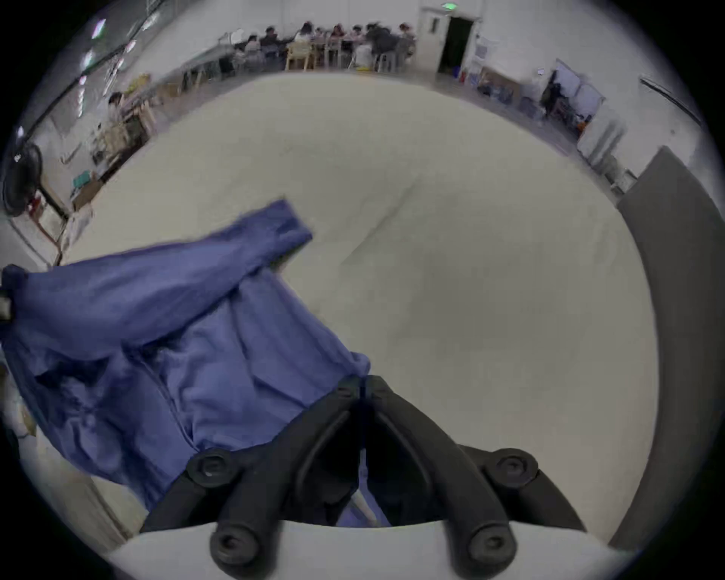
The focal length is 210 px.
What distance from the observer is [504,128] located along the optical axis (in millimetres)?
488

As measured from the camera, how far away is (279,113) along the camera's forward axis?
0.405 meters
